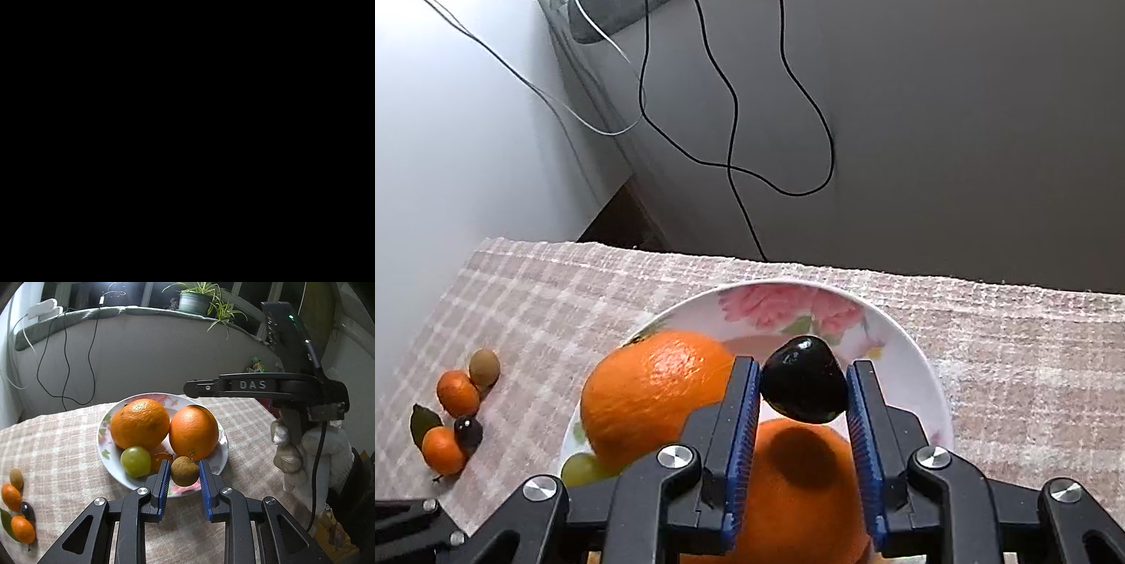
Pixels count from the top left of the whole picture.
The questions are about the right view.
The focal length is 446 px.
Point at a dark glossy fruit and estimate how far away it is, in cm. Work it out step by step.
Pixel: (802, 387)
Edge pixels: (781, 345), (824, 424)
Size in the image = sqrt((824 - 781)^2 + (424 - 345)^2) = 90 px
Physical size ≈ 2.5 cm
Distance = focal length * physical size / size in the image = 446 * 2.5 / 90 = 12.4 cm
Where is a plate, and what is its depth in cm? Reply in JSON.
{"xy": [929, 375], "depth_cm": 16.0}
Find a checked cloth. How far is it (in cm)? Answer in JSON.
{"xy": [1120, 404], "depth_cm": 15.1}
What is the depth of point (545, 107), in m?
0.556
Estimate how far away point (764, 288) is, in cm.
21.9
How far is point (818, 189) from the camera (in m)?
0.598
